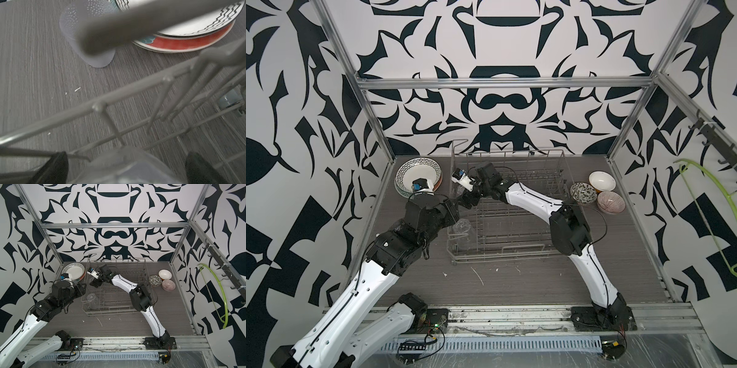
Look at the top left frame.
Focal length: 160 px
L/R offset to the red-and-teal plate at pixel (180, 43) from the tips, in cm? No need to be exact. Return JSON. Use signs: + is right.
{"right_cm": 6}
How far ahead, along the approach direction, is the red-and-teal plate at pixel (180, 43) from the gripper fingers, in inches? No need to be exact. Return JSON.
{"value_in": 5}
